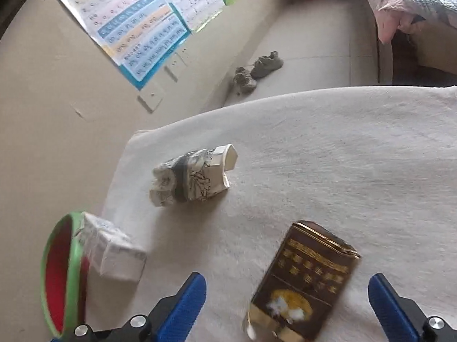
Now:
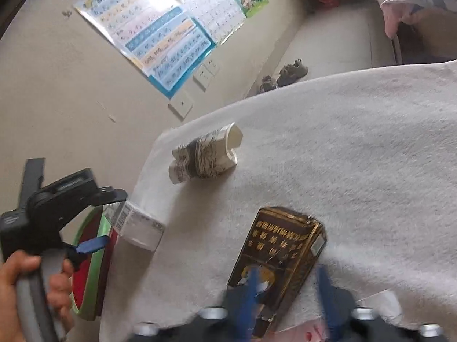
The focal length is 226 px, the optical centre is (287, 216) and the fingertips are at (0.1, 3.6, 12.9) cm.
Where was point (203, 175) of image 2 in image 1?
[191, 201]
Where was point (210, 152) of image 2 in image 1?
[202, 179]
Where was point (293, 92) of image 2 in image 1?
[288, 105]
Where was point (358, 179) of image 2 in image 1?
[368, 220]
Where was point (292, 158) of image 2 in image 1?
[295, 189]
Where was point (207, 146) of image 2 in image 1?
[198, 171]
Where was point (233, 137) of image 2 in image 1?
[228, 160]
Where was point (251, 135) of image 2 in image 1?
[242, 154]
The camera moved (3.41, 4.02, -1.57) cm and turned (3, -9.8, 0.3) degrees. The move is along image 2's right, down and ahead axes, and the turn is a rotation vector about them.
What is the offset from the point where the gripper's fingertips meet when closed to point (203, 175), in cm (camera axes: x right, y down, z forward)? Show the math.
Match in image 1: (191, 201)
Lens distortion: small
With the camera's turn undone = (191, 201) rotated by (-3, 9.8, -0.3) degrees = (234, 214)
Shift in y = 214 - 175 = 39 px
Pixels from centre = 214 - 216 = -2 px
Depth = (focal length * move down - pixels from centre * move ahead) / shift = (226 * 4.02 - (-2) * (-1.57)) / 39 = (908.52 - 3.14) / 39 = 905.38 / 39 = 23.2 cm
Right of the camera ≈ -9.2 cm
Down from the camera ≈ -4.5 cm
From the fingertips = (right, down, depth) - fingertips = (-9.2, -4.5, 23.2) - (0.1, 3.6, 12.9) = (-9.3, -8.1, 10.3) cm
Between the fingers? no
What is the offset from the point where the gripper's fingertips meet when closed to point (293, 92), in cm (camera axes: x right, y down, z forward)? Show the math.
Match in image 1: (288, 105)
Lens distortion: large, but it mostly cancels out here
With the camera's turn undone = (288, 105) rotated by (-3, 9.8, -0.3) degrees = (326, 118)
Shift in x = 326 - 293 = 33 px
Pixels from centre = 326 - 287 = 39 px
Depth = (focal length * move right - pixels from centre * move ahead) / shift = (226 * 3.41 - 39 * (-1.57)) / 33 = (770.66 - (-61.23)) / 33 = 831.89 / 33 = 25.2 cm
Right of the camera ≈ 0.8 cm
Down from the camera ≈ -15.7 cm
From the fingertips = (right, down, depth) - fingertips = (0.8, -15.7, 25.2) - (0.1, 3.6, 12.9) = (0.7, -19.3, 12.3) cm
Between the fingers? no
